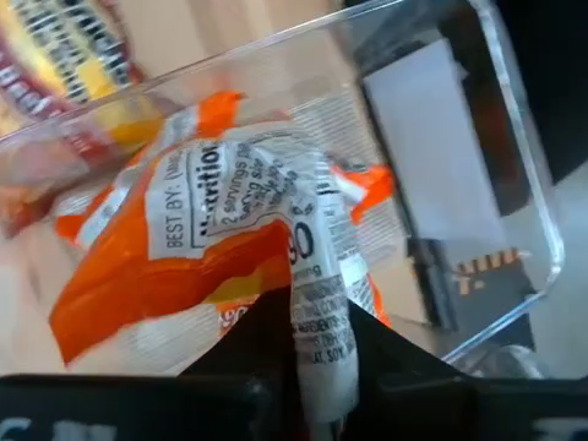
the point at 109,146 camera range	19.6 cm.
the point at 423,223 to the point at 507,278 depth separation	4.6 cm.
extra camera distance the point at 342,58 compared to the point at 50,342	6.2 cm.
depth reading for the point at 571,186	156.0 cm.
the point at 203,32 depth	23.6 cm.
